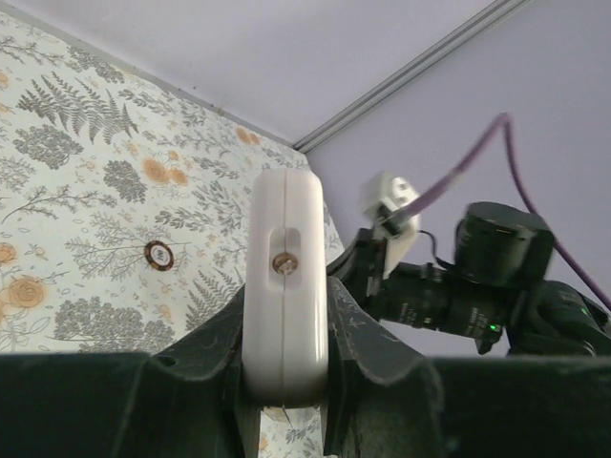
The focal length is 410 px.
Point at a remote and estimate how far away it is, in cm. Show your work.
Position in the image: (283, 286)
Opposite edges: (284, 168), (284, 406)
Span in the image = 406 − 168 = 238 px
Real span ≈ 5.3 cm
Depth = focal length × real span / span in the image = 410 × 5.3 / 238 = 9.1 cm
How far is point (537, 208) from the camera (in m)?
0.77
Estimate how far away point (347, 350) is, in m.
0.08
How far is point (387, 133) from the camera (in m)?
0.95
